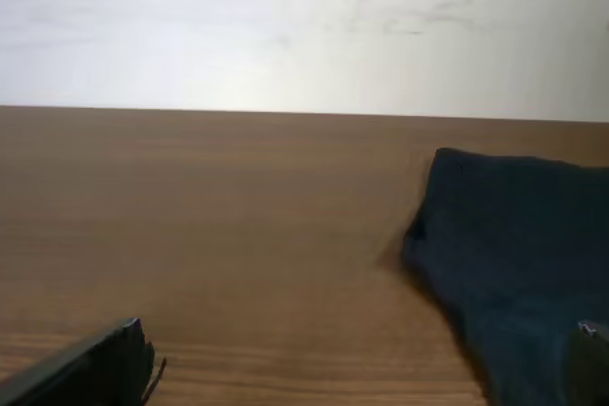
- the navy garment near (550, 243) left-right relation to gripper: right
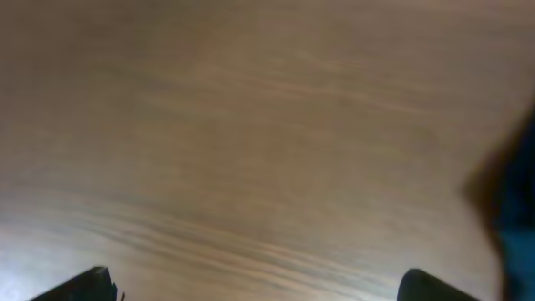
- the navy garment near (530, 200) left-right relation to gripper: right
